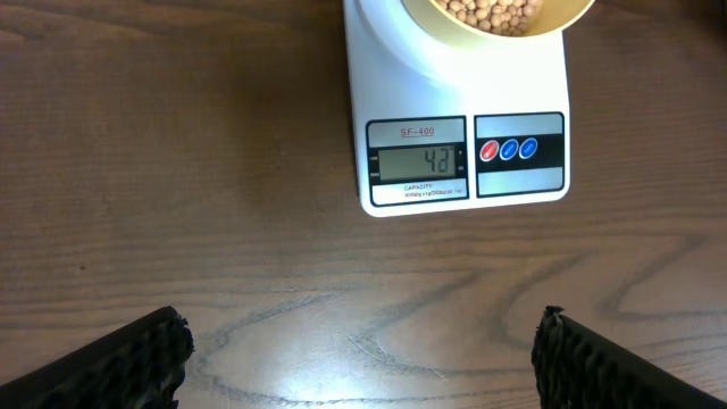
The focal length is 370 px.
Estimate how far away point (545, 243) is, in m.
0.275
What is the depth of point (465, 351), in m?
0.263
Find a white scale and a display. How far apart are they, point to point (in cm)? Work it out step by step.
White scale: at (462, 111), depth ~ 24.3 cm
Display: at (425, 163), depth ~ 24.2 cm
Offset in the image plane ~ 4.2 cm
Depth offset = 24.3 - 24.2 = 0.1 cm
Straight-line distance = sqrt(offset in the image plane**2 + depth offset**2) = sqrt(4.2**2 + 0.1**2) = 4.2 cm
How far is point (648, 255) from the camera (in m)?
0.290
